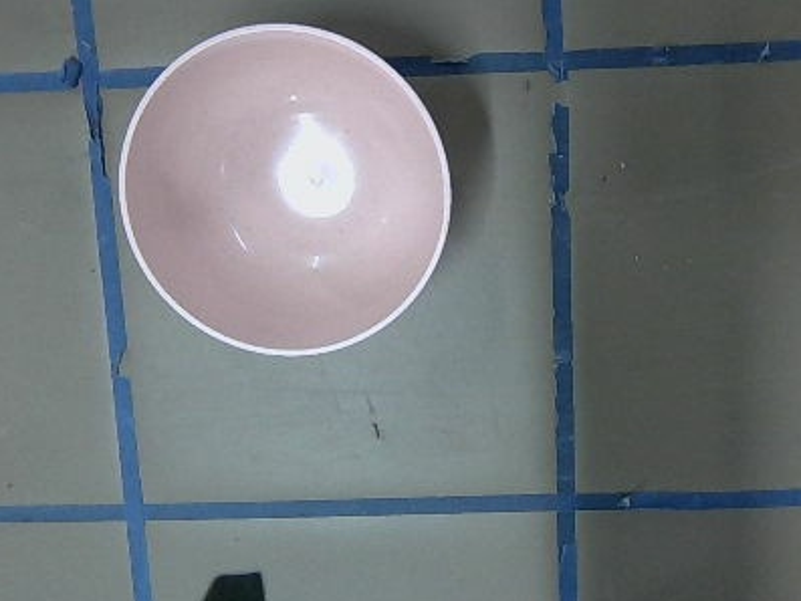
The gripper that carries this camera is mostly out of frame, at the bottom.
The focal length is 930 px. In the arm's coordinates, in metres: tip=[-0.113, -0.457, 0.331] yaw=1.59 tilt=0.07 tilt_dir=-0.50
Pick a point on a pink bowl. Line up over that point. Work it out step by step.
Pink bowl: pixel (285, 166)
Spot straight below the gripper: (517, 262)
Error right in the picture ≈ -0.119 m
Error up in the picture ≈ 0.052 m
Picture right, in the arm's axes = (cos(yaw), sin(yaw)) = (cos(1.59), sin(1.59)) = (-0.019, 1.000)
Picture up, in the arm's axes = (-sin(yaw), cos(yaw)) = (-1.000, -0.019)
Move = error right * picture right + error up * picture up = -0.119 * (-0.019, 1.000) + 0.052 * (-1.000, -0.019) = (-0.050, -0.120) m
Goal = tip + move = (-0.113, -0.457) + (-0.050, -0.120) = (-0.163, -0.577) m
Distance to move = sqrt((-0.050)^2 + (-0.120)^2) = 0.130 m
Already lined up (within 0.02 m)? 0.130 >= 0.02, so no
